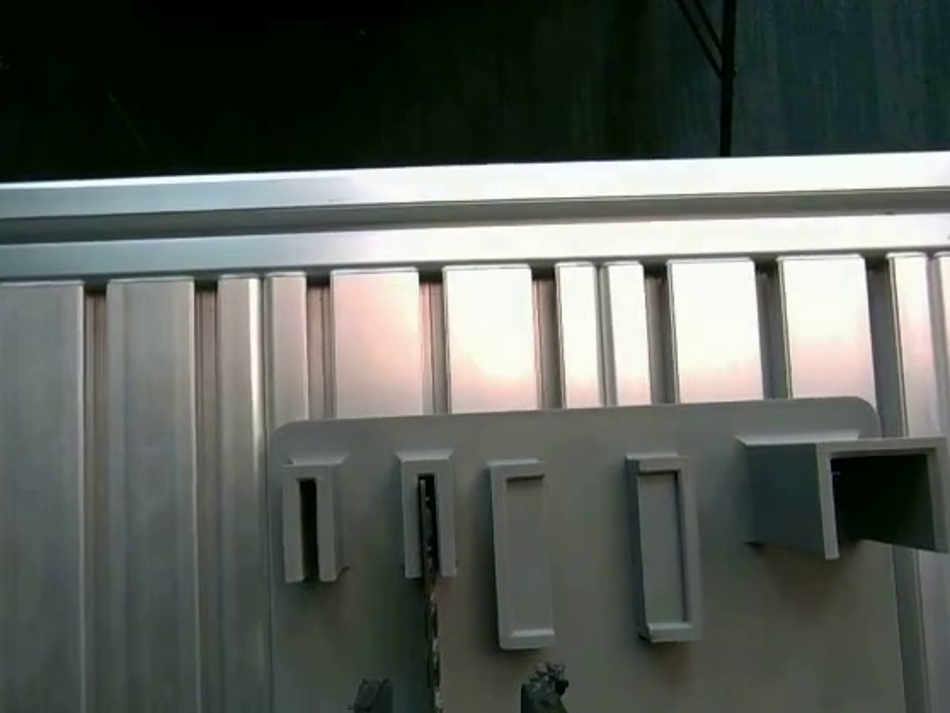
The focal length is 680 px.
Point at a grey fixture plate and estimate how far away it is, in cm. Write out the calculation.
Pixel: (789, 644)
Opposite edges: (275, 621), (894, 593)
Span in pixels = √((894 − 275)² + (621 − 593)²) = 620 px
Real span ≈ 20.9 cm
Distance from the camera = focal length × real span ÷ span in pixels = 680 × 20.9 ÷ 620 = 22.9 cm
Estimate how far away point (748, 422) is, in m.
0.229
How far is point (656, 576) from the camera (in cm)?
21.6
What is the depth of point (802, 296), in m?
0.238
